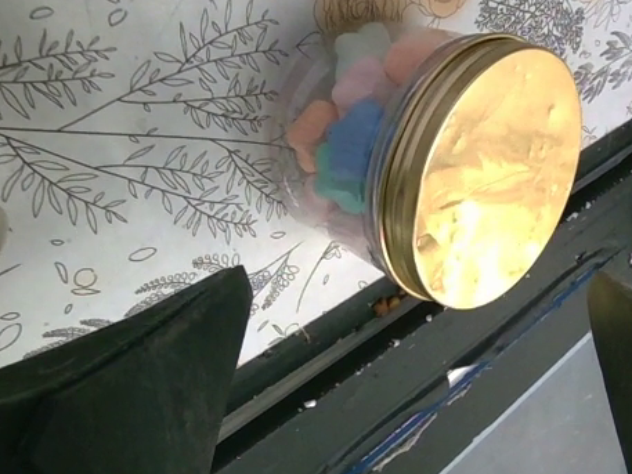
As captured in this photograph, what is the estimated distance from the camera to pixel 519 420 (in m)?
0.40

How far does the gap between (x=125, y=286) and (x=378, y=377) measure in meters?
0.14

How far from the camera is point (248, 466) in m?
0.25

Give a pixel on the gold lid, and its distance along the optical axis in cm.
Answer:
(484, 188), 16.3 cm

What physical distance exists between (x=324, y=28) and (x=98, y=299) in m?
0.11

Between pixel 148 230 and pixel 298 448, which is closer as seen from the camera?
pixel 148 230

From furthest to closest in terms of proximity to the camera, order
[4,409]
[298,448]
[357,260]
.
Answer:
[298,448], [357,260], [4,409]

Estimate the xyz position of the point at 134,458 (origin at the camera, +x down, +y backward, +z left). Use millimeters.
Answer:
(34, -98, 27)

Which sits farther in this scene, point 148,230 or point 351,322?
point 351,322

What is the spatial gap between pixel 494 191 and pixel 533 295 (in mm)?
206

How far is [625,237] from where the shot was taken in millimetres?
402

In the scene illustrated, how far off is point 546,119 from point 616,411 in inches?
3.58

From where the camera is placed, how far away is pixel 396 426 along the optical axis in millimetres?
310

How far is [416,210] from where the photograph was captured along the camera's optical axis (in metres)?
0.15

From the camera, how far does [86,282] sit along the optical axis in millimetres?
183

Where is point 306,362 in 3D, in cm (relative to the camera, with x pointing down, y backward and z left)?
(5.6, -27.3, 0.3)

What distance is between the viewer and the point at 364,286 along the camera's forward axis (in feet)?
0.84

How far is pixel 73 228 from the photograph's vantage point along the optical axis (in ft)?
0.57
